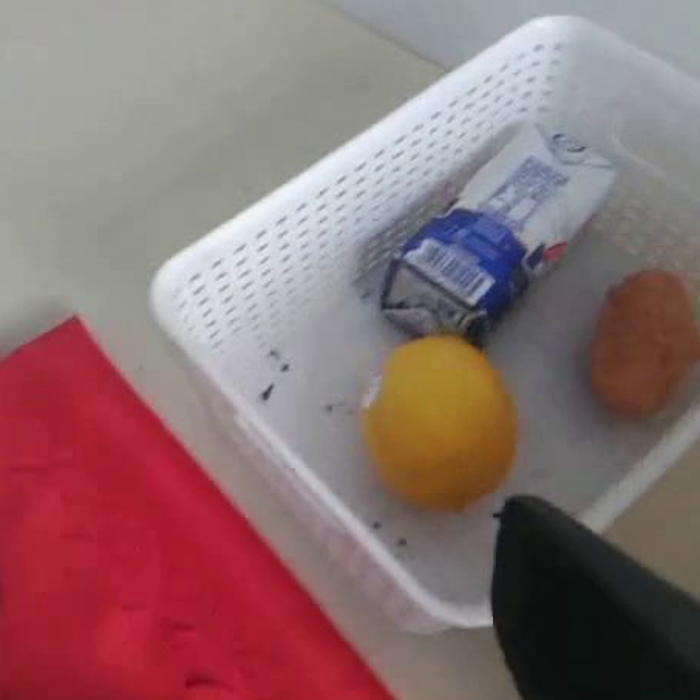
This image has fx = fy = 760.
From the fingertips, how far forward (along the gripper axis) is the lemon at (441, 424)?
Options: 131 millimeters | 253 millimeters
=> 131 millimeters
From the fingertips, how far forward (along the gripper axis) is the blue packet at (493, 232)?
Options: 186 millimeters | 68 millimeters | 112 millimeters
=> 186 millimeters
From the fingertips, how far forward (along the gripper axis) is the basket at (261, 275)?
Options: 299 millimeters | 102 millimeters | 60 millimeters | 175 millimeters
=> 175 millimeters
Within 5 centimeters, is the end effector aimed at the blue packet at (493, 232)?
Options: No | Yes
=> No
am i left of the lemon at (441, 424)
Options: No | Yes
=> Yes
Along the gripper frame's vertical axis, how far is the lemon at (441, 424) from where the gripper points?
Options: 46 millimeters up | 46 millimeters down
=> 46 millimeters down
